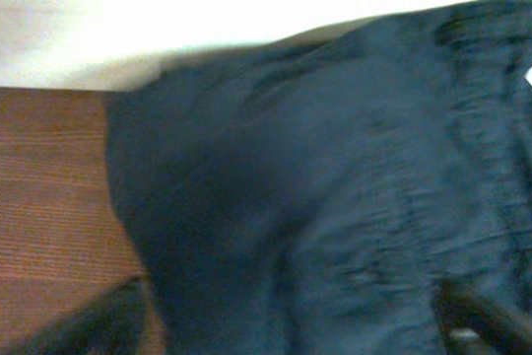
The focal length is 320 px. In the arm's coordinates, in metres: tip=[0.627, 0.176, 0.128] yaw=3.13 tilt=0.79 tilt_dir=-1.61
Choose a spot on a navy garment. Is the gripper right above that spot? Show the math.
Navy garment: at (348, 169)
Going straight down, the gripper lands at: (286, 290)
Error right in the picture ≈ 0.045 m
Error up in the picture ≈ 0.088 m
Picture right, in the arm's axes = (cos(yaw), sin(yaw)) = (cos(3.13), sin(3.13)) = (-1.000, 0.012)
Picture up, in the arm's axes = (-sin(yaw), cos(yaw)) = (-0.012, -1.000)
Move = error right × picture right + error up × picture up = 0.045 × (-1.000, 0.012) + 0.088 × (-0.012, -1.000) = (-0.046, -0.087) m
New position = tip + move = (0.627, 0.176) + (-0.046, -0.087) = (0.581, 0.089) m
Length of the move = √((-0.046)² + (-0.087)²) = 0.098 m
Lined up (within 0.02 m)? 0.098 ≥ 0.02, so no
